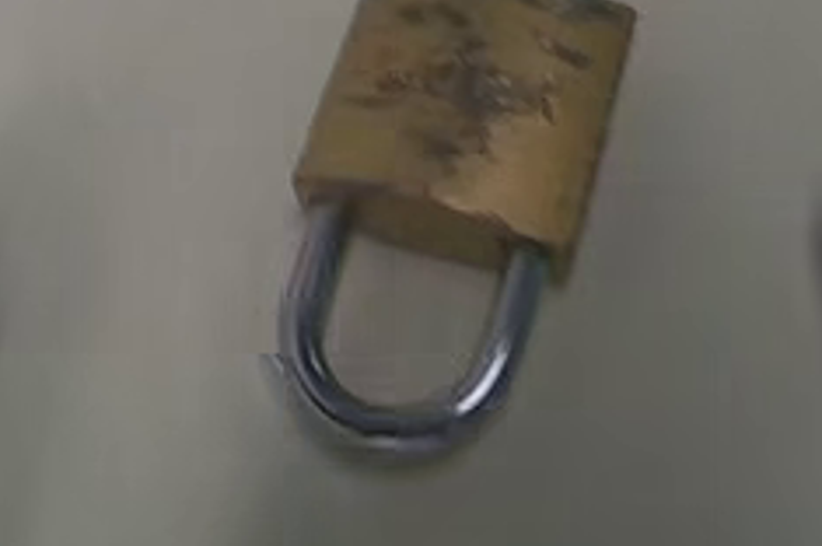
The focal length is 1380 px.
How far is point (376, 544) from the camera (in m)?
0.103
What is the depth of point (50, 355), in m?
0.115
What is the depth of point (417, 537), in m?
0.102
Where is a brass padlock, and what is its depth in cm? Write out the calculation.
Position in the image: (459, 127)
Endpoints: (321, 107), (589, 197)
Span in the image = sqrt((589 - 321)^2 + (197 - 107)^2) = 283 px
Real span: about 2.3 cm
Depth = focal length * real span / span in the image = 1380 * 2.3 / 283 = 11.2 cm
